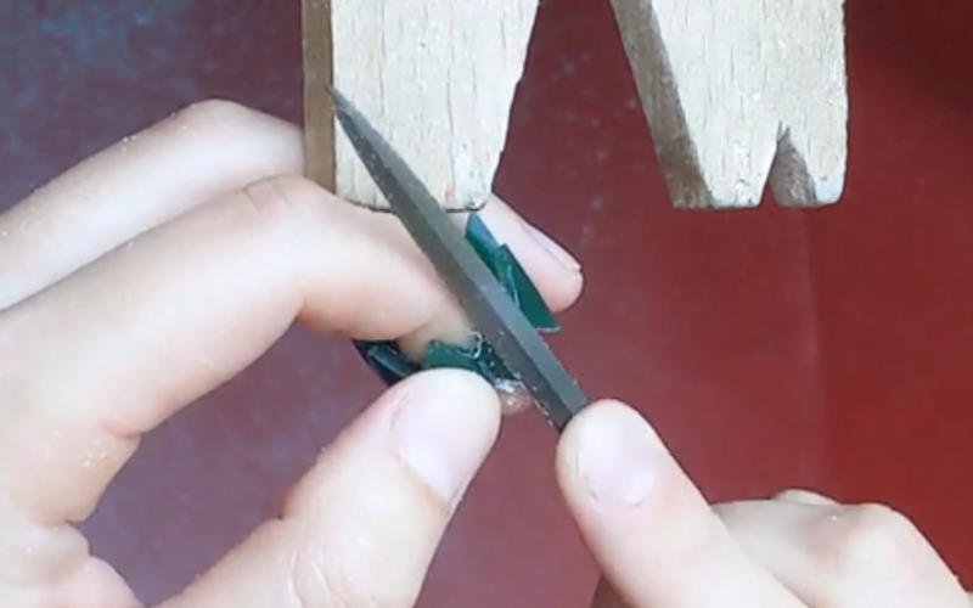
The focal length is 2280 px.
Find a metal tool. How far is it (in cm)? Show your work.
Pixel: (465, 274)
Endpoints: (331, 89), (572, 417)
Apparent size = √((572 - 331)² + (417 - 89)²) = 407 px
Actual size ≈ 6.3 cm
Distance = focal length × actual size / apparent size = 2280 × 6.3 / 407 = 35.3 cm
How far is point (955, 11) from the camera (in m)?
0.510
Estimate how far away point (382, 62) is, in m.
0.346
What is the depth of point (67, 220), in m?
0.406
